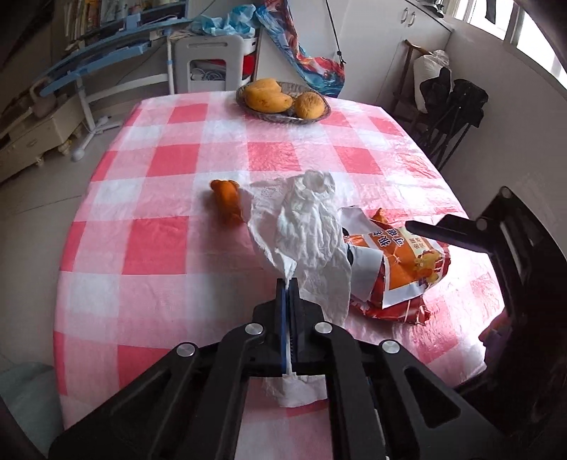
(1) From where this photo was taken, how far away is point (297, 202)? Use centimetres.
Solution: Estimated at 13.5 centimetres.
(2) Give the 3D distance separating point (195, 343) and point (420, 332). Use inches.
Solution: Just about 7.1 inches.
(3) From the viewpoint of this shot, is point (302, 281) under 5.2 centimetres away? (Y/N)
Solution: N.
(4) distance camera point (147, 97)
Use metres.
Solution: Maybe 1.003 metres.
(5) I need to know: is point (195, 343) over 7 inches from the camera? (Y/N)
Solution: N.
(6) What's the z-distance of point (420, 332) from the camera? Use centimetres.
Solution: Maybe 14.6 centimetres.
